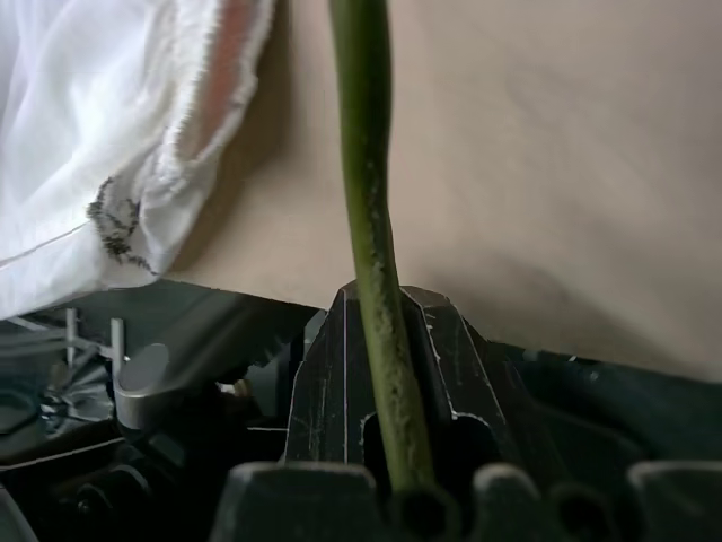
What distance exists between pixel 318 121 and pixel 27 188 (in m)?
0.20

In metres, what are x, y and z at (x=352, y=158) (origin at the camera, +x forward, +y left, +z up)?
(0.062, 0.001, 0.015)

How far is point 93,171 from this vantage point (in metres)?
0.19

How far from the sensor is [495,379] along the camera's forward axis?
63 millimetres

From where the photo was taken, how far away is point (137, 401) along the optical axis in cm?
34.2

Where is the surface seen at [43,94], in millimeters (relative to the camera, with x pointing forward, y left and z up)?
(231, 165, 92)

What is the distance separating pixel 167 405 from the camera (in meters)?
0.37

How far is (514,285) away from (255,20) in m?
0.11

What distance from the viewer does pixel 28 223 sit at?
0.753ft

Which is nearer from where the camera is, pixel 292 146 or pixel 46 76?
pixel 292 146

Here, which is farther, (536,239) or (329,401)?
(536,239)

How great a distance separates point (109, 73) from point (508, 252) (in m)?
0.19

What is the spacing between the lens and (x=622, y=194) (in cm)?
9.7

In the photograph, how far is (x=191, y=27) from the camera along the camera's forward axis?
0.489 feet

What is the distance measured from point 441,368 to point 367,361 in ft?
0.04

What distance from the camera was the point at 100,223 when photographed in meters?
0.16

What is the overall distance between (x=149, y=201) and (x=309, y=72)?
2.68 inches

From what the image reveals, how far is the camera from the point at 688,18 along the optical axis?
9.1cm

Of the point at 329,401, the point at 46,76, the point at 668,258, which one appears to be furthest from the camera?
the point at 46,76

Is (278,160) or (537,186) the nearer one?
(537,186)

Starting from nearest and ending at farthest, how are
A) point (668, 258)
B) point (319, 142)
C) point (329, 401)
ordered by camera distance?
1. point (329, 401)
2. point (668, 258)
3. point (319, 142)

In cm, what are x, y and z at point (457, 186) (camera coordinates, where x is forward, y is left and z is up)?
(11.8, -2.7, 2.2)

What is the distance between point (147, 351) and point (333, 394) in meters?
0.38
